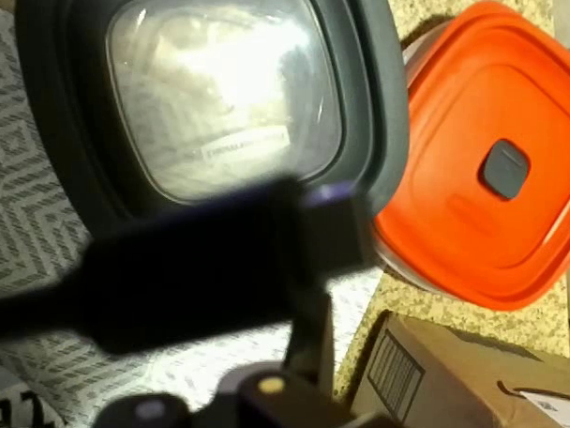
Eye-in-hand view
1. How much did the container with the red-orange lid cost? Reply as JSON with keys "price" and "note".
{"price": null, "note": "can't tell the price from the photo"}
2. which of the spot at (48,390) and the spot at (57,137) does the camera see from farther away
the spot at (48,390)
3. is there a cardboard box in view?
Yes, at the lower right.
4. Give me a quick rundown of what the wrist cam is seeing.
Two lidded containers sit at the top, one with a dark gray rim and clear center, the other with a red-orange lid. Below them are a patterned gray-and-white surface, a speckled tan surface and part of a brown cardboard box. A dark, blurry piece of hardware, probably the gripper, blocks much of the lower left.
